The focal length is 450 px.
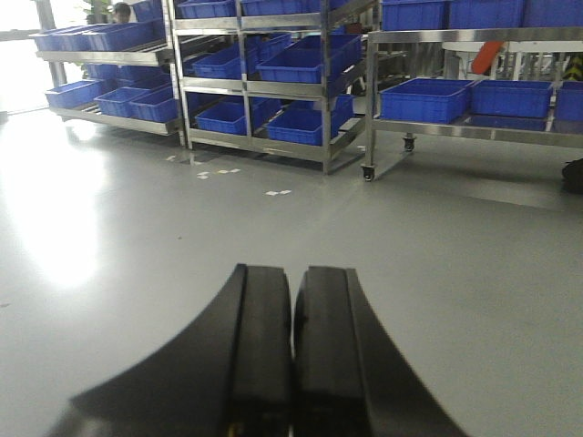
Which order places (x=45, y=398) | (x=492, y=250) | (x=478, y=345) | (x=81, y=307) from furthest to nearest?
1. (x=492, y=250)
2. (x=81, y=307)
3. (x=478, y=345)
4. (x=45, y=398)

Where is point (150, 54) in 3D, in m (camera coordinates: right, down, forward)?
(-0.952, -1.038, 3.255)

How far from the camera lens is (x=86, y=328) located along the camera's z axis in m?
1.52

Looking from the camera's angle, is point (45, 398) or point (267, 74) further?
point (267, 74)

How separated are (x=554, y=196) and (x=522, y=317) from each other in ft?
3.77

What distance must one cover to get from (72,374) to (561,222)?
2.08 metres

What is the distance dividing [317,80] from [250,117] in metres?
0.59

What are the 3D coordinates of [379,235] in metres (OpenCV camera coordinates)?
(0.441, 0.172, 2.043)

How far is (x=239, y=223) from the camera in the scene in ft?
7.29

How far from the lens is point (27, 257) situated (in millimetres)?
2015

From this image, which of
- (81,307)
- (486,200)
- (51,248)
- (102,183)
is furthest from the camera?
(102,183)

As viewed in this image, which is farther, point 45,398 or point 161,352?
point 45,398

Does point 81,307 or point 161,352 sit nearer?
point 161,352

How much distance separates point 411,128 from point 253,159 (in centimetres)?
116.1

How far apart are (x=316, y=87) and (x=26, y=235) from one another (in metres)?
1.74

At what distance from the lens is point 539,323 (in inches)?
56.78

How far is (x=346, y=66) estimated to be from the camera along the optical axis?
9.528ft

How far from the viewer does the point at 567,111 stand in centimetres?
239.2

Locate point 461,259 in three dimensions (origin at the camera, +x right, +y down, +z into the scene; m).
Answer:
(0.723, 0.249, 1.825)

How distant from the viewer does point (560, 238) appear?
76.26 inches

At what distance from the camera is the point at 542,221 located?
2092mm

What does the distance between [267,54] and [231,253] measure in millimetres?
1913

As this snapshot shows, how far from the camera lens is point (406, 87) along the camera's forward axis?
9.198ft
